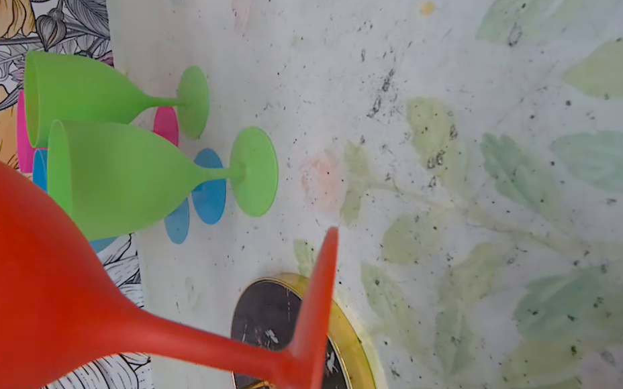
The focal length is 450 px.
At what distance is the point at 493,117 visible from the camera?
24.2 centimetres

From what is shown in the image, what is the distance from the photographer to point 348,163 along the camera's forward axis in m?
0.32

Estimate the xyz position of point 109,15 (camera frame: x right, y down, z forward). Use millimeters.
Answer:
(-332, -276, 686)

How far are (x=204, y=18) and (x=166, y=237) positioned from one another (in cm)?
26.3

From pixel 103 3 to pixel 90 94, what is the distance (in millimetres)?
466

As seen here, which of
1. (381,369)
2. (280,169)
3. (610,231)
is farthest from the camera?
(280,169)

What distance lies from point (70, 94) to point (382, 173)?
267 mm

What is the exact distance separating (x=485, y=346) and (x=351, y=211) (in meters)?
0.11

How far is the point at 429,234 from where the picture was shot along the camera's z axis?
10.80 inches

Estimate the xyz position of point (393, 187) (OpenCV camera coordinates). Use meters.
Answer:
(0.047, -0.005, 0.291)

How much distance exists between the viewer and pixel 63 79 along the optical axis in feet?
1.17

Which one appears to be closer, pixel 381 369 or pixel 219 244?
pixel 381 369

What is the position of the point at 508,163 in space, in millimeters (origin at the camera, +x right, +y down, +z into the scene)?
(92, -15, 239)

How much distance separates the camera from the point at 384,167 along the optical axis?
0.963 ft

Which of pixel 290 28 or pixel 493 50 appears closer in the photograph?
pixel 493 50

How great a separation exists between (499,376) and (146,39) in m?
0.53

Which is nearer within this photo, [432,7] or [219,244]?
[432,7]

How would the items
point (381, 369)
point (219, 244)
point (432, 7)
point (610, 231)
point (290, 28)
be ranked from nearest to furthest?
point (610, 231)
point (432, 7)
point (381, 369)
point (290, 28)
point (219, 244)

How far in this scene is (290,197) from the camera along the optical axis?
365mm

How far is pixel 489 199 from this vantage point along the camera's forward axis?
0.811ft

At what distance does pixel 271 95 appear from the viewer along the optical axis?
0.38 meters

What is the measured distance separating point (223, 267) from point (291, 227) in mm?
123

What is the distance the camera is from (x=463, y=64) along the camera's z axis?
0.25m
